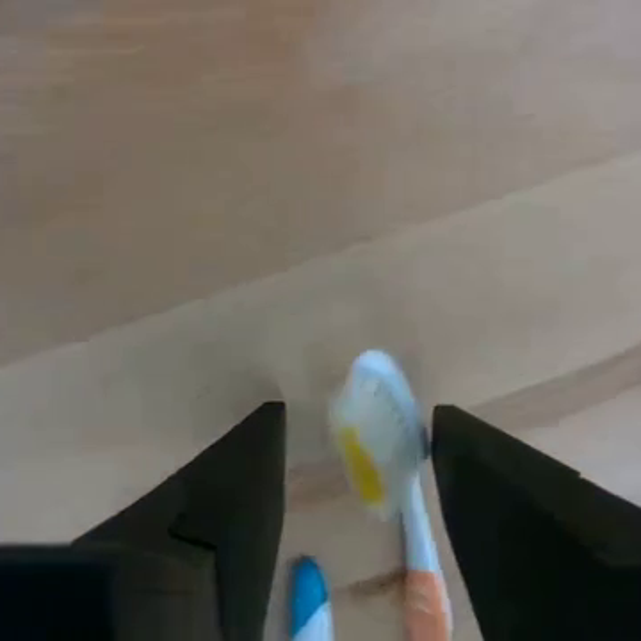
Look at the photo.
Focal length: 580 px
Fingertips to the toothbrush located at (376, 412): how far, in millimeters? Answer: 4
